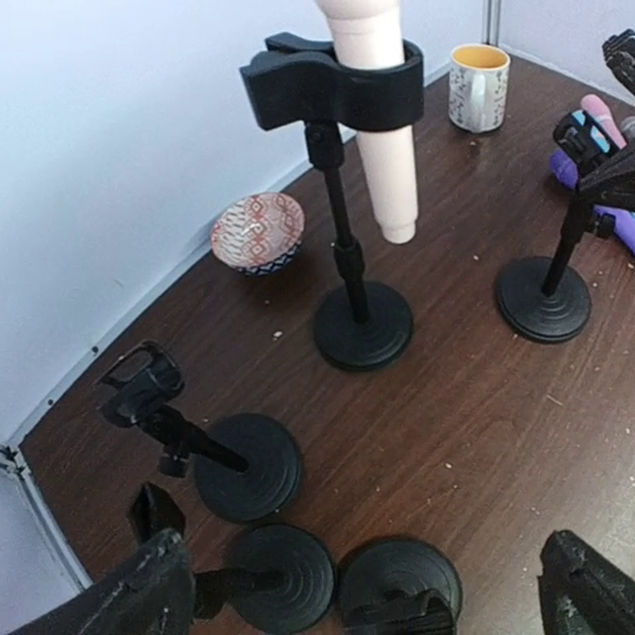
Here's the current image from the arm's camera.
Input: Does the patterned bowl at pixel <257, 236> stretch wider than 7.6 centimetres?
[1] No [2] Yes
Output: [2] Yes
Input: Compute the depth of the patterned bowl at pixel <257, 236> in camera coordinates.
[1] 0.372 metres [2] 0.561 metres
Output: [2] 0.561 metres
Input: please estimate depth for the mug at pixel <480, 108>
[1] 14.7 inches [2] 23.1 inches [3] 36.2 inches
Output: [2] 23.1 inches
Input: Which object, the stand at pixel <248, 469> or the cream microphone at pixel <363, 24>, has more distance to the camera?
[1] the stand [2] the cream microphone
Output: [1] the stand
